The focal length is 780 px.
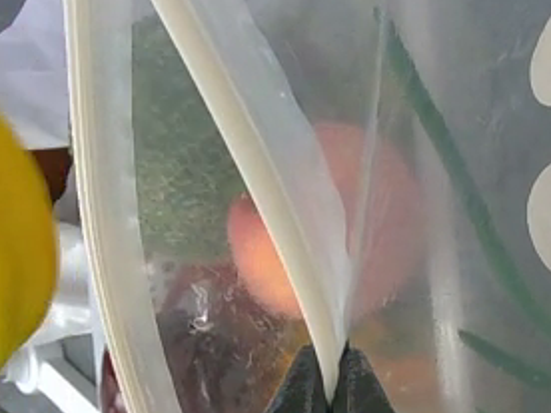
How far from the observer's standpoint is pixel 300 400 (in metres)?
0.111

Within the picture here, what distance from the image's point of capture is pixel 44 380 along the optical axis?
28.72 inches

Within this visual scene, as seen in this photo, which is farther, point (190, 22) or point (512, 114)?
point (512, 114)

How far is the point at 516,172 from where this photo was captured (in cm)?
17.2

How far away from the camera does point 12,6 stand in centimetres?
79.5

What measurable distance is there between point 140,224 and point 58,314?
0.419 metres

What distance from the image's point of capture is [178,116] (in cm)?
17.1

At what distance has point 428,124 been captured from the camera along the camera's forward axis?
16.5cm

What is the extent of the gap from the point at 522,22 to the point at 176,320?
102 millimetres

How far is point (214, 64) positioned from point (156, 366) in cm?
7.2

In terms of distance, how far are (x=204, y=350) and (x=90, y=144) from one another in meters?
0.050

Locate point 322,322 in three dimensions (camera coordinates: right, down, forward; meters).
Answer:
(0.008, 0.020, 0.131)

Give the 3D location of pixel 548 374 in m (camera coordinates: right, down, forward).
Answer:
(0.062, 0.038, 0.171)

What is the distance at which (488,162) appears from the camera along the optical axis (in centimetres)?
16.9

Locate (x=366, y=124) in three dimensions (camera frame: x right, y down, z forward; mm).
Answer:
(19, -16, 159)

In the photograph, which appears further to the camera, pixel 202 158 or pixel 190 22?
pixel 202 158

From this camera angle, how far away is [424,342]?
159mm

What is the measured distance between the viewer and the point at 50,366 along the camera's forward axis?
0.721 metres

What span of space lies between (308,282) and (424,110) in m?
0.054

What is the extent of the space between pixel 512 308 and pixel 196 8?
9.4cm

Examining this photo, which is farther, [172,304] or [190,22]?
[172,304]
